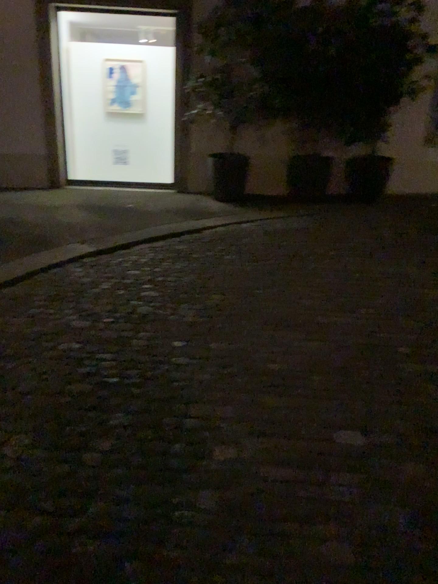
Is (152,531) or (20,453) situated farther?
(20,453)

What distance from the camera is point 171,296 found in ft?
11.2

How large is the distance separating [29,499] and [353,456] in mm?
1217

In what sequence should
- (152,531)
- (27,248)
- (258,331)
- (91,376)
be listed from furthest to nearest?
(27,248)
(258,331)
(91,376)
(152,531)

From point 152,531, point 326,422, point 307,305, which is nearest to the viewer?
point 152,531

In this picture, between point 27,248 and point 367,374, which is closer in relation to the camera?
point 367,374

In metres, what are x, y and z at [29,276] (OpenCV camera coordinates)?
(-1.44, -0.07, 3.70)

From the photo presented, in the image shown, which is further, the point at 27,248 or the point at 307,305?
the point at 27,248

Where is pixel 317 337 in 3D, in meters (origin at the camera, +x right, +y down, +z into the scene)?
(0.58, 0.30, 2.84)

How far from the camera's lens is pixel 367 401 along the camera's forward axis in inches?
88.5

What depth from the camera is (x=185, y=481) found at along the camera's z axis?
1.79m

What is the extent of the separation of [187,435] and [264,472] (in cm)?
37

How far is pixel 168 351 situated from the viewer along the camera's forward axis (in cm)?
269

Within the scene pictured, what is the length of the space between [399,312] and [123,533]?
2.26 m

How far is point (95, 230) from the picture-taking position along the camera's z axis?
4.91 metres

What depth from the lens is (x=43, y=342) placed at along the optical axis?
277 centimetres

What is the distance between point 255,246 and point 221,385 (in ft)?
7.77

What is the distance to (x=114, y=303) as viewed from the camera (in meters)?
3.28

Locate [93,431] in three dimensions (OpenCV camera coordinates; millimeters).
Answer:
(-528, 617, 2053)

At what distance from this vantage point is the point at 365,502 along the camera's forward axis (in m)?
1.70

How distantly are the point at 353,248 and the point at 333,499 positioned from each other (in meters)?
3.12

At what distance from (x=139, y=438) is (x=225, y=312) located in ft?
4.23

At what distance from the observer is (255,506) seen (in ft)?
5.50
